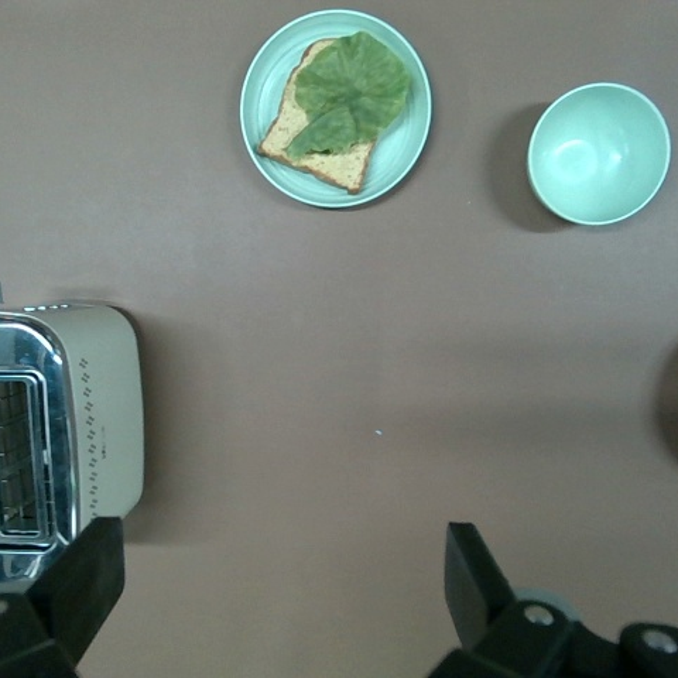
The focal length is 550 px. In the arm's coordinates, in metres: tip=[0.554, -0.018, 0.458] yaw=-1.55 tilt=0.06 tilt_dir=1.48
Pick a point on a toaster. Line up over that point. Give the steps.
Toaster: pixel (47, 373)
Going straight down, the gripper lands at: (334, 366)
Error right in the image ~ -0.235 m
Error up in the image ~ 0.019 m
Image right, in the arm's axes = (cos(yaw), sin(yaw)) = (cos(-1.55), sin(-1.55)) = (0.021, -1.000)
Image up, in the arm's axes = (-sin(yaw), cos(yaw)) = (1.000, 0.021)
Move = error right * image right + error up * image up = -0.235 * (0.021, -1.000) + 0.019 * (1.000, 0.021) = (0.014, 0.235) m
New position = tip + move = (0.554, -0.018) + (0.014, 0.235) = (0.568, 0.217) m
Distance to move = sqrt(0.014**2 + 0.235**2) = 0.235 m
Lined up already (within 0.02 m)? 0.235 >= 0.02, so no
